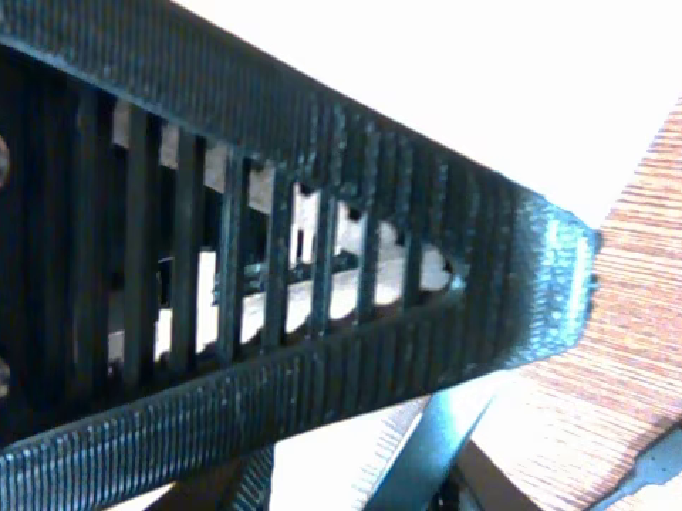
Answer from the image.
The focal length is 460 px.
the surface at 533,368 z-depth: 19.8 centimeters
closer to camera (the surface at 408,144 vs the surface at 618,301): The surface at 408,144
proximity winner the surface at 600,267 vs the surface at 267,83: The surface at 267,83
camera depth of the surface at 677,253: 16.6 centimeters
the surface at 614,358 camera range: 18.0 centimeters
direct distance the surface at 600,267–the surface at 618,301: 1.5 centimeters
